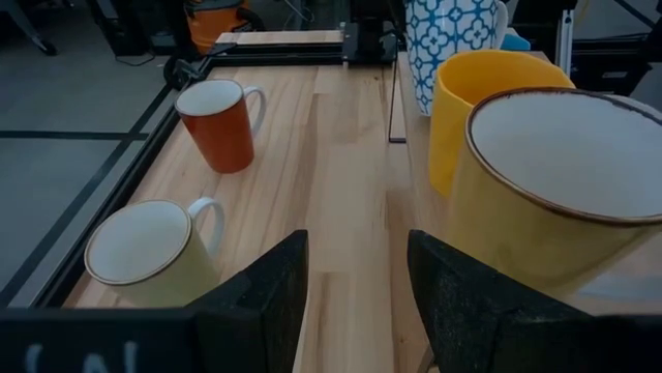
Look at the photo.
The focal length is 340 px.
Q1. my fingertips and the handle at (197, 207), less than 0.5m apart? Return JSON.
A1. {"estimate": true}

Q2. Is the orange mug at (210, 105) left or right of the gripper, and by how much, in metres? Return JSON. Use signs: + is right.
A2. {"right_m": -0.180}

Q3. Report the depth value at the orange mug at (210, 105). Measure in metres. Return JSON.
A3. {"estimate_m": 0.458}

